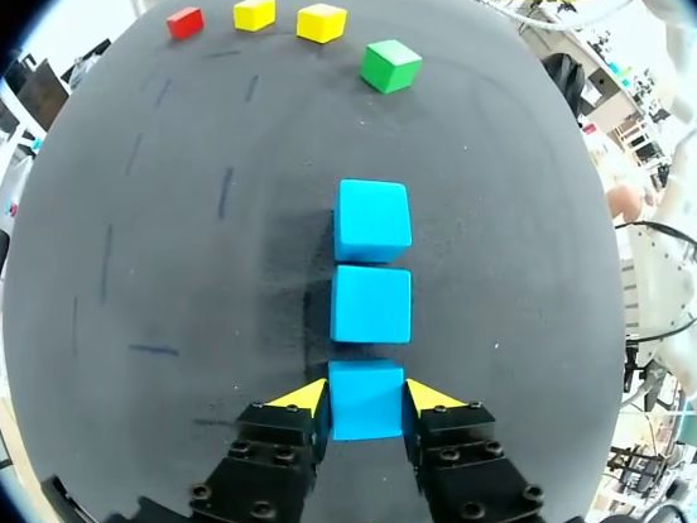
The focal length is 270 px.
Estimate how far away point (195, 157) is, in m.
0.125
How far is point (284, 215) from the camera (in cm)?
13.2
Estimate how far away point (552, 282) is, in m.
0.164
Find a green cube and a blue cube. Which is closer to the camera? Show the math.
Green cube: pixel (392, 65), depth ≈ 13.1 cm
Blue cube: pixel (371, 214), depth ≈ 10.9 cm
Compare the depths: 10.9 < 13.1
Closer to the camera: blue cube
